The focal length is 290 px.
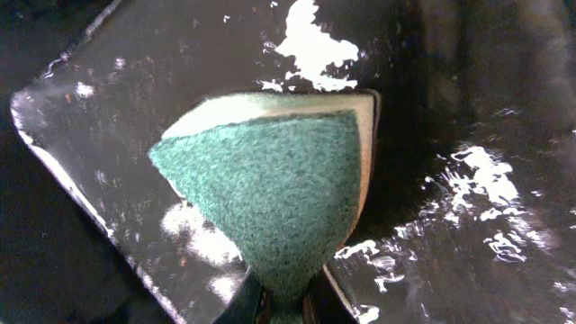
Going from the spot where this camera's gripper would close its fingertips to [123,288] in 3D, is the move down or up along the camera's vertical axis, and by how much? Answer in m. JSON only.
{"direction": "down", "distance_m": 0.026}

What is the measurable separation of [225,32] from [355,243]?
3.04 inches

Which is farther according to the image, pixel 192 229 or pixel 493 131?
pixel 192 229

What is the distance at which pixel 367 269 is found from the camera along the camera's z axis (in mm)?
101

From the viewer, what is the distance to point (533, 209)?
0.260 feet

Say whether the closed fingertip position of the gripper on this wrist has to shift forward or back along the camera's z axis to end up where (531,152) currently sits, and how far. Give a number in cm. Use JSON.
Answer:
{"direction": "back", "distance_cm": 2.1}

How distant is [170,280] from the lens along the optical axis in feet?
0.425

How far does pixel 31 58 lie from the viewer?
0.100 m

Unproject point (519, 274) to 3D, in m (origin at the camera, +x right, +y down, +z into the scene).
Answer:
(0.071, 0.034, 0.087)

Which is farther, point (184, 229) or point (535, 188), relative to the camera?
point (184, 229)

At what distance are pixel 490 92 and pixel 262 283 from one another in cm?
7.3

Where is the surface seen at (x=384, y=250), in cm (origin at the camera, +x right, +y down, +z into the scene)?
(3.3, 3.0, 9.7)

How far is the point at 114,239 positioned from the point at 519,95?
153 millimetres

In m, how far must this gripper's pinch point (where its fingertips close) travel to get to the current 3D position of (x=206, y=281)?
0.047

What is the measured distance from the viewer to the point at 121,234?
12.5 centimetres

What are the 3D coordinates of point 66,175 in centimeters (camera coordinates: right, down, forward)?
(-9.0, 0.6, 11.9)

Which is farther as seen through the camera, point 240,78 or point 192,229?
point 192,229

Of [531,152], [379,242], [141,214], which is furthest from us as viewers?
[141,214]

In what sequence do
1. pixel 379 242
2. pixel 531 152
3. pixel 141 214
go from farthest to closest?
pixel 141 214 > pixel 379 242 > pixel 531 152

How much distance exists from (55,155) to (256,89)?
0.091 metres

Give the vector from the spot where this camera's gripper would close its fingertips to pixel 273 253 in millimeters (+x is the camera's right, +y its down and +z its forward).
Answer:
(-3, -14, -28)

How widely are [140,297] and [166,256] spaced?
35 mm

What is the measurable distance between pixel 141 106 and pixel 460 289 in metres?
0.121

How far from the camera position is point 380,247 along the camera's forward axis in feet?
0.317

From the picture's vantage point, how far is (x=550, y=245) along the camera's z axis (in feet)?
0.268

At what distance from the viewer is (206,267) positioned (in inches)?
4.74

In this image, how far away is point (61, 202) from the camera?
126 mm
